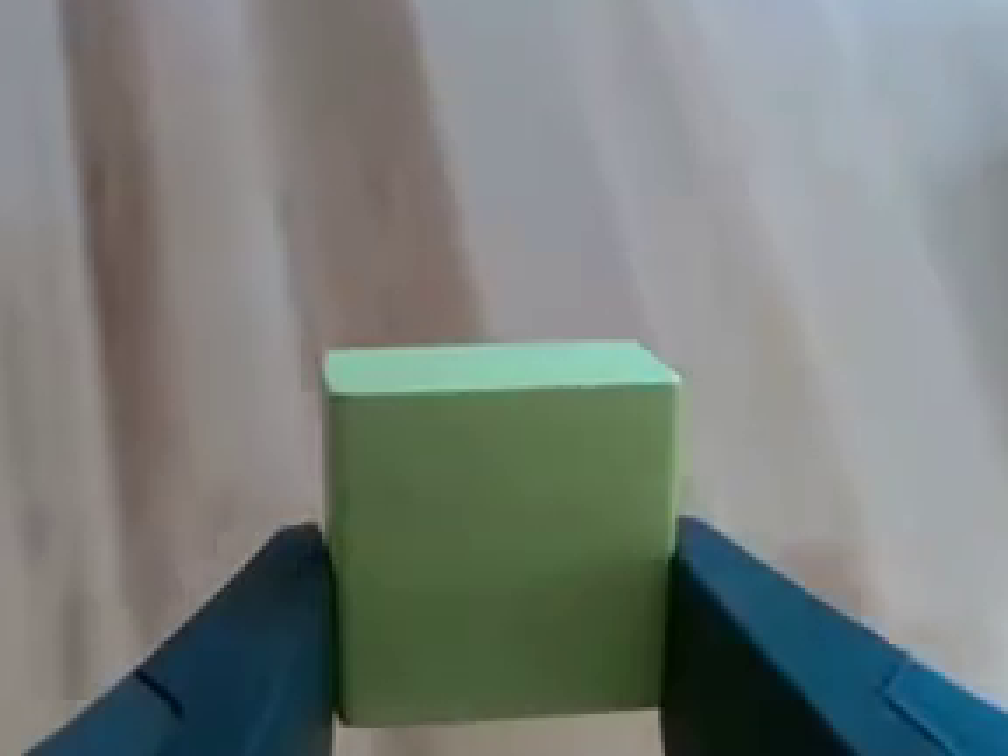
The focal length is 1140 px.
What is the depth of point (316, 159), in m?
0.269
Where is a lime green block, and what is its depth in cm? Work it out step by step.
Position in the image: (502, 442)
Opposite edges: (330, 537), (673, 527)
Span in the image = √((673 - 330)² + (537 - 527)²) = 343 px
Actual span ≈ 2.9 cm
Distance = focal length × actual span / span in the image = 1140 × 2.9 / 343 = 9.6 cm
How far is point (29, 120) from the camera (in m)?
0.251
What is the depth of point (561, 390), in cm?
9.4
